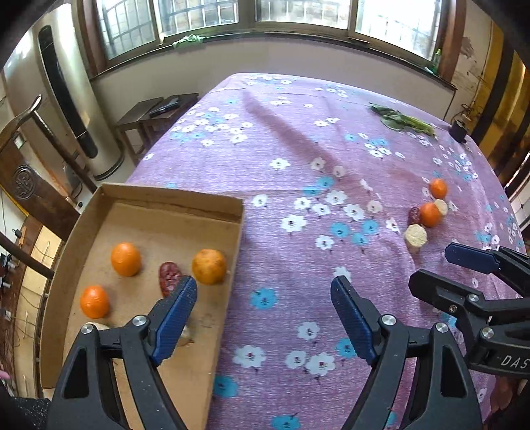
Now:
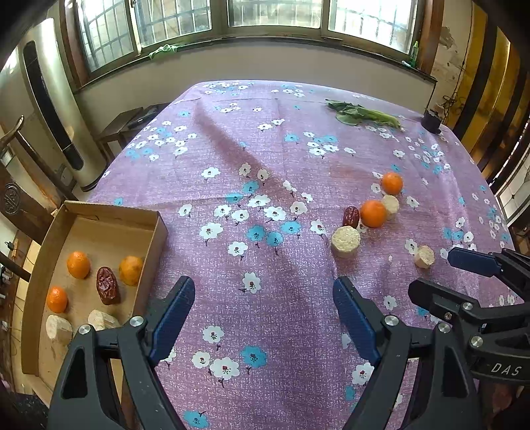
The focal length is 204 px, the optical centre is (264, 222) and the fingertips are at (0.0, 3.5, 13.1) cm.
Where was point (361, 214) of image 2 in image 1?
[421, 214]
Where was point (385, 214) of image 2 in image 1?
[438, 216]
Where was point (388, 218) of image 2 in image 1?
[439, 219]
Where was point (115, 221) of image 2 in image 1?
[171, 208]
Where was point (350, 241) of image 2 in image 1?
[420, 238]
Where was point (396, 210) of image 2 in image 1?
[445, 213]
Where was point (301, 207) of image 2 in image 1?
[377, 206]
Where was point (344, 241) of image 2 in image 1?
[415, 238]
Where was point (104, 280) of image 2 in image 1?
[171, 279]
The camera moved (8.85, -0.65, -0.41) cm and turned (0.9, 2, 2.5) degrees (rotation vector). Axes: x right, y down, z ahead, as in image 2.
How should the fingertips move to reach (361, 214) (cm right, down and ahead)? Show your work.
Same point in image 1: (421, 214)
Lens distortion: too large to triangulate
Depth ~ 22.9 cm
Right of the camera ~ 11.9 cm
Down from the camera ~ -1.1 cm
From the fingertips = (right, down, depth) - fingertips = (11.9, -1.1, 22.9) - (0.0, 3.5, 13.1) = (11.9, -4.6, 9.8) cm
Would the fingertips close on that exact spot? no
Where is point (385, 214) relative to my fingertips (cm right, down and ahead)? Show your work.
Same point in image 1: (438, 216)
Lens distortion: too large to triangulate
Depth ~ 21.8 cm
Right of the camera ~ 14.8 cm
Down from the camera ~ -1.0 cm
From the fingertips = (right, down, depth) - fingertips = (14.8, -1.0, 21.8) - (0.0, 3.5, 13.1) = (14.8, -4.5, 8.7) cm
Would the fingertips close on that exact spot? no
